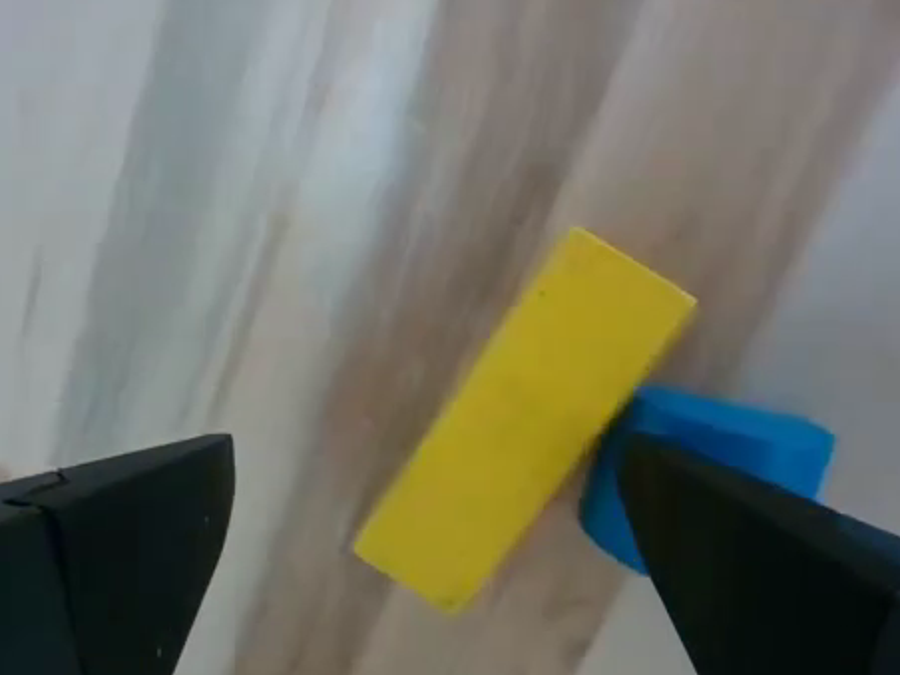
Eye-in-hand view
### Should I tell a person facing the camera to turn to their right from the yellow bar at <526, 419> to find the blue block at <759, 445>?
No.

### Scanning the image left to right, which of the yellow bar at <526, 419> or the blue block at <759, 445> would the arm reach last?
The blue block.

